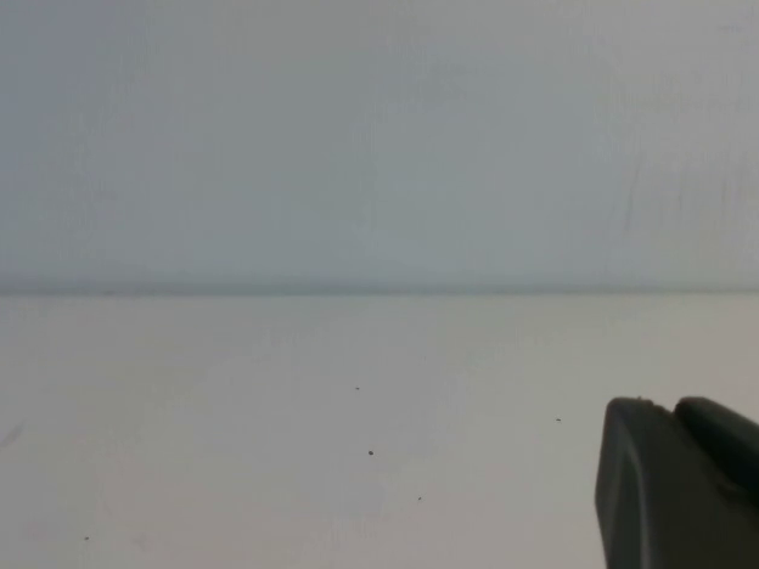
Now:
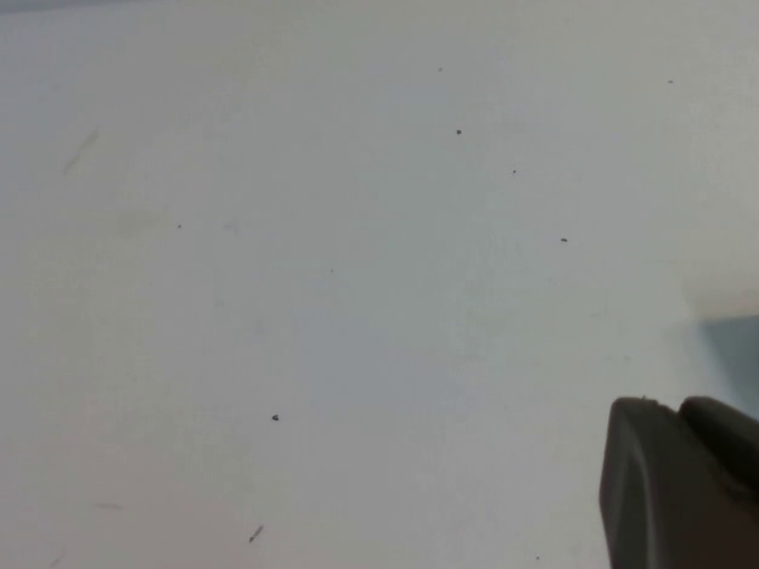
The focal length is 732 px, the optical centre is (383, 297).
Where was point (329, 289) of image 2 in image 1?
out of view
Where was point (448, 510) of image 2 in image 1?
out of view
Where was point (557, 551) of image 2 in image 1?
out of view
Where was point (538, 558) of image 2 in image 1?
out of view
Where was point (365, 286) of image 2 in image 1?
out of view
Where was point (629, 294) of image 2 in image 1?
out of view
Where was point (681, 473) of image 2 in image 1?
on the gripper
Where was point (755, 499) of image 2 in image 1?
on the gripper
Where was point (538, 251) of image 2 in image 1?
out of view
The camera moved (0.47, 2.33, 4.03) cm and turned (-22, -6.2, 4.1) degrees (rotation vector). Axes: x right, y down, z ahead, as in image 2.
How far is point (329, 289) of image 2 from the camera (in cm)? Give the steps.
Match in image 1: out of view, so can't triangulate
Estimated depth ~ 33.9 cm
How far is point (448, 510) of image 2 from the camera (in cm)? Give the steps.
Match in image 1: out of view, so can't triangulate
Estimated depth ~ 25.1 cm
